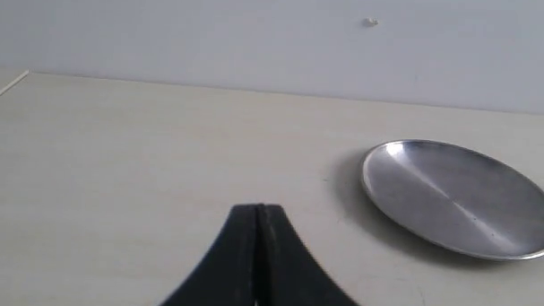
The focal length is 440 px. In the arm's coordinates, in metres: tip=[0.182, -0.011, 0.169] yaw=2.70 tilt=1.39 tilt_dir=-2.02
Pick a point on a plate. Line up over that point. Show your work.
Plate: pixel (458, 197)
Going straight down, the gripper lands: below the picture
Offset right in the picture ≈ 0.239 m
Offset up in the picture ≈ 0.291 m
Picture right, in the arm's axes = (cos(yaw), sin(yaw)) = (cos(2.70), sin(2.70)) = (-0.904, 0.427)
Picture up, in the arm's axes = (-sin(yaw), cos(yaw)) = (-0.427, -0.904)
Move = offset right × picture right + offset up × picture up = 0.239 × (-0.904, 0.427) + 0.291 × (-0.427, -0.904) = (-0.340, -0.161) m
New position = tip + move = (0.182, -0.011) + (-0.340, -0.161) = (-0.158, -0.172) m
Distance to move = √((-0.340)² + (-0.161)²) = 0.376 m
Lined up before the move (within 0.02 m)? 0.376 ≥ 0.02, so no
